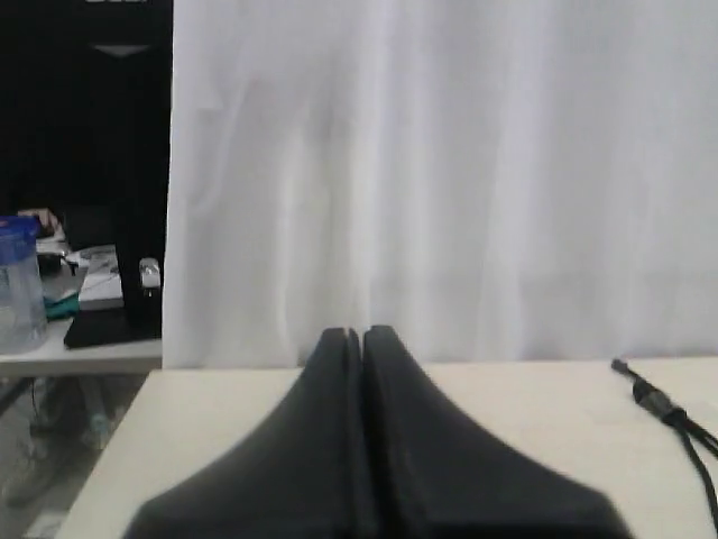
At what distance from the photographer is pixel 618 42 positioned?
0.591 metres

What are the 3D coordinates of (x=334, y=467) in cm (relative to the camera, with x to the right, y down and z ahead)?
(-0.3, 2.6, 6.4)

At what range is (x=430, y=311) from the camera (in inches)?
26.75

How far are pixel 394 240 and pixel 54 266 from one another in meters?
0.741

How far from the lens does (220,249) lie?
0.641m

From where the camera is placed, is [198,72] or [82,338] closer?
[198,72]

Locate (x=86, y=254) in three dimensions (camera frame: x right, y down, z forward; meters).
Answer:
(-0.531, 0.019, 1.096)

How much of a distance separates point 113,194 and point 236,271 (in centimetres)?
23.5

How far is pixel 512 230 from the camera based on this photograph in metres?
0.651

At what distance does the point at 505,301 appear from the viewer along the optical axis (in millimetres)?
675

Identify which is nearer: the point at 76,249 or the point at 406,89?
the point at 406,89

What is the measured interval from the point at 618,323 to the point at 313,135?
44.5 cm

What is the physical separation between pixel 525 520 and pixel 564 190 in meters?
0.636

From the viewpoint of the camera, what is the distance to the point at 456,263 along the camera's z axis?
66.1 cm

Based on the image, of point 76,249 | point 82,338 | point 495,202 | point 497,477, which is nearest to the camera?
point 497,477

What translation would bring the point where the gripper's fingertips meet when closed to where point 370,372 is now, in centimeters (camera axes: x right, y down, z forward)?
(0.1, -1.0, -2.4)

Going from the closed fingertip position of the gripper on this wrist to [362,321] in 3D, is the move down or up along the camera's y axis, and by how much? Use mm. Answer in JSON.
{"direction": "down", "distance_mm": 62}

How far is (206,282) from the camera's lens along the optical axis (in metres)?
0.655

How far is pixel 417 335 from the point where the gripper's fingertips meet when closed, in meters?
0.581

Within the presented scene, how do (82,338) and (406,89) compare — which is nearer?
(406,89)

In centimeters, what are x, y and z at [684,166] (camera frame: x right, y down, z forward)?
(37.4, -8.9, 63.7)

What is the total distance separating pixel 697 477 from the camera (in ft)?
1.657

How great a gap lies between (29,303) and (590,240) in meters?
0.736

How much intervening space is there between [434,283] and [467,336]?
8.4 centimetres

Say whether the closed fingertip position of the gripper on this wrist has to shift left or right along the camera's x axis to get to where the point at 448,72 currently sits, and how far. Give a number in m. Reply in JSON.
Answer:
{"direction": "right", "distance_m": 0.096}

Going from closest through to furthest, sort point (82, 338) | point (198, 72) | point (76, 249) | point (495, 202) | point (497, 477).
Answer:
point (497, 477) → point (198, 72) → point (495, 202) → point (82, 338) → point (76, 249)

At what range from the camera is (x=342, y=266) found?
64.8cm
